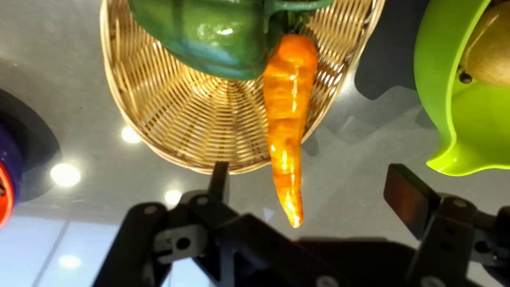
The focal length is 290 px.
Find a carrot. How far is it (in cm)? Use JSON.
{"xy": [287, 123], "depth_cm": 21.2}
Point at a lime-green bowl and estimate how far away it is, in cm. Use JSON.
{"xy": [432, 79], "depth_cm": 19.9}
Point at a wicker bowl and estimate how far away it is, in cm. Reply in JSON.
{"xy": [191, 115], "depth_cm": 25.1}
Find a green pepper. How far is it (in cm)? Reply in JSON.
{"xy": [207, 39], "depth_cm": 15.4}
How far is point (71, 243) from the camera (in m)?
0.363
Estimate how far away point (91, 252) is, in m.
0.378
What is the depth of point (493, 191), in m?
0.393
